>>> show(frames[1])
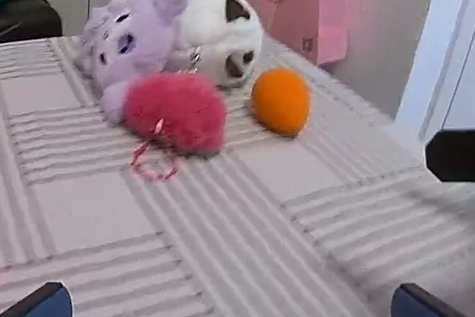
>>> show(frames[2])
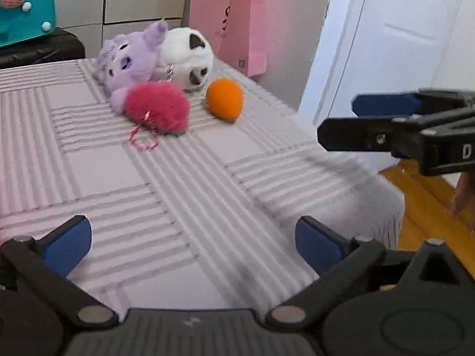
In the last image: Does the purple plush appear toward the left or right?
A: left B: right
A
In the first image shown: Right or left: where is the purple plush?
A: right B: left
B
